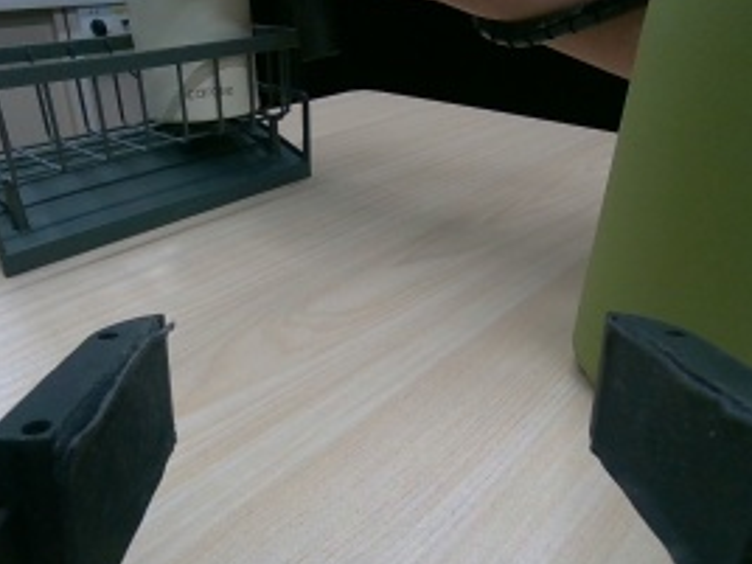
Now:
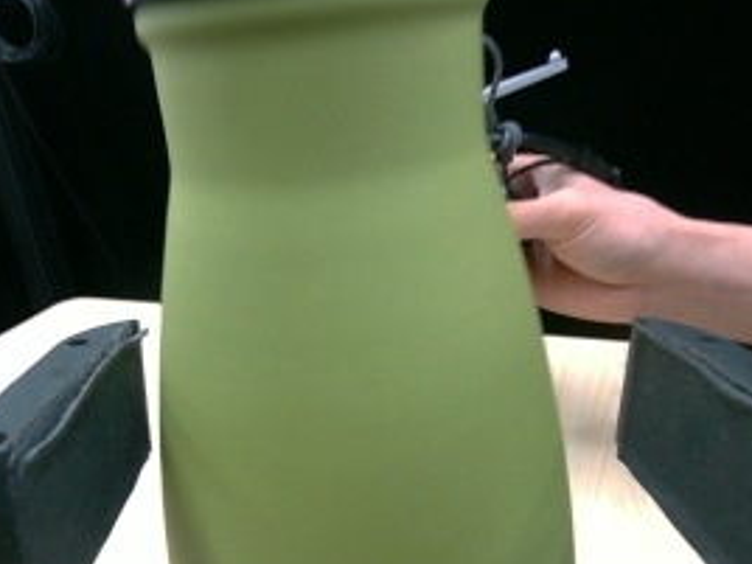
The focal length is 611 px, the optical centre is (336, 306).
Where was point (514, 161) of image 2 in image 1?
out of view
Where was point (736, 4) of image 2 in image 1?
out of view
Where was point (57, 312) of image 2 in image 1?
[352, 95]
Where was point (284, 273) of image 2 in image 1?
moved
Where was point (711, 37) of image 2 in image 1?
out of view
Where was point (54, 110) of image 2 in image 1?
out of view
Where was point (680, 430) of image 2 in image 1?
on the gripper
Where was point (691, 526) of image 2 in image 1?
on the gripper
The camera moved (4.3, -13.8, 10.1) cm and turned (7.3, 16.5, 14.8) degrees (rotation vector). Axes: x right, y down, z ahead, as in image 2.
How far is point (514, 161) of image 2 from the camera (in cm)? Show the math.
In image 1: out of view, so can't triangulate
Estimated depth ≈ 30.4 cm
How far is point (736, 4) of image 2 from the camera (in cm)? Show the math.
In image 1: out of view, so can't triangulate
Estimated depth ≈ 78.3 cm
